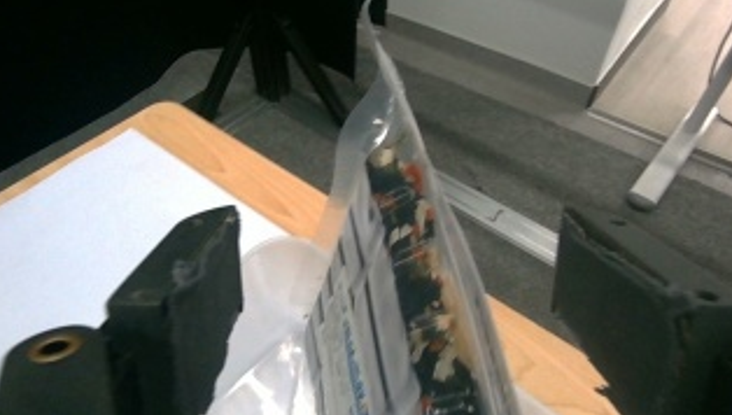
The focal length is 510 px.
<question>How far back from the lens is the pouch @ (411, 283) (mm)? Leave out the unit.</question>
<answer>158</answer>
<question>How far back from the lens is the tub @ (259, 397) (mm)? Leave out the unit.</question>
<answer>328</answer>
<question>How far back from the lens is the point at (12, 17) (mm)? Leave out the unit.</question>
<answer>1046</answer>
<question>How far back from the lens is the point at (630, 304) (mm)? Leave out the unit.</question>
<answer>76</answer>
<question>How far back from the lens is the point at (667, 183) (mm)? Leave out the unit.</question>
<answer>1328</answer>
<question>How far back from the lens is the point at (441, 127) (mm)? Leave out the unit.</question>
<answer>1521</answer>
